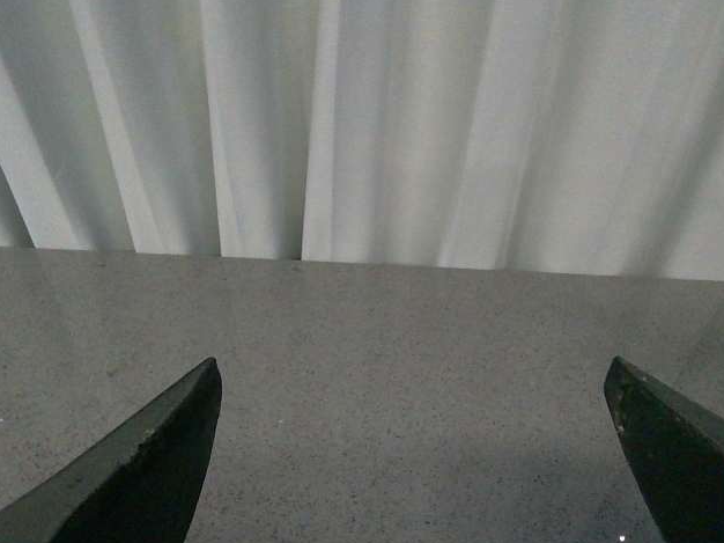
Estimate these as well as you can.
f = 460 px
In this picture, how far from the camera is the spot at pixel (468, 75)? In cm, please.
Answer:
55.3
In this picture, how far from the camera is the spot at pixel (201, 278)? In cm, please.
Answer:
65.3
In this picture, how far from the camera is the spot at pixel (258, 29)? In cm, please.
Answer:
53.4
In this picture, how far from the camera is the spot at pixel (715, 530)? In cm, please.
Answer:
7.2
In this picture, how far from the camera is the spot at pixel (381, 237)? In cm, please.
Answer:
67.6
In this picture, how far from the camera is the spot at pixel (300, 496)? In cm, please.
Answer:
36.5
